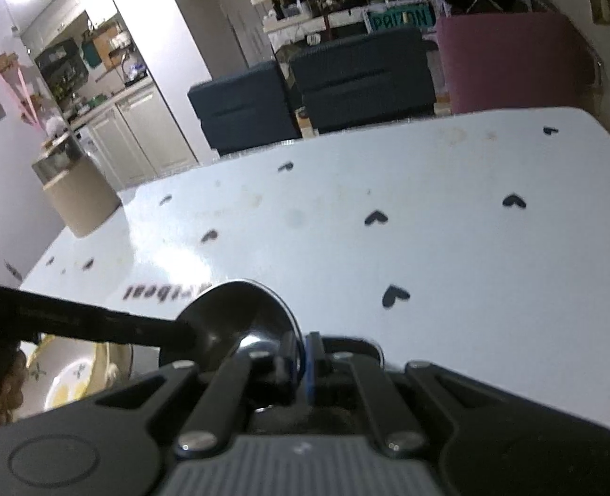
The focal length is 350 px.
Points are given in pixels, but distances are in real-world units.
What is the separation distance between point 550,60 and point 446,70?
575 millimetres

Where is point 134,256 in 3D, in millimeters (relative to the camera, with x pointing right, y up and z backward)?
(-299, -13, -563)

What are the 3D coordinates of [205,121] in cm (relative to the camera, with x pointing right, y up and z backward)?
(-32.7, 42.0, -107.6)

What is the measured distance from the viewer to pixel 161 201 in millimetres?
689

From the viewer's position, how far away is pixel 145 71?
2.101 metres

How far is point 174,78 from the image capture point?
2.026 metres

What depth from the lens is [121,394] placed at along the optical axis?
0.068 metres

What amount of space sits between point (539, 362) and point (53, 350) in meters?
0.509

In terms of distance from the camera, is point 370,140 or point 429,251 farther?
point 370,140

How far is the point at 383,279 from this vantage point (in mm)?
339

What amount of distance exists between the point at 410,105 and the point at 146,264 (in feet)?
2.590

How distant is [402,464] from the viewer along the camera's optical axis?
0.049m

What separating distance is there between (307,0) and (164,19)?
0.887 m

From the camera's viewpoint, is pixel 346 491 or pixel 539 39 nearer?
pixel 346 491

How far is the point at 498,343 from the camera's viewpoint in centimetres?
24.4

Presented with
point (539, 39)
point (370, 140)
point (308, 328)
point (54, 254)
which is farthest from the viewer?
point (539, 39)

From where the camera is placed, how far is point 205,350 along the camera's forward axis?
0.708 feet

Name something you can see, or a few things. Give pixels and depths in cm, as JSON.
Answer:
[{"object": "kitchen counter", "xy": [111, 101], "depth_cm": 224.1}, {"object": "bowl", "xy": [236, 316], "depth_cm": 21.3}, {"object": "table", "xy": [443, 222], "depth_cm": 36.6}]
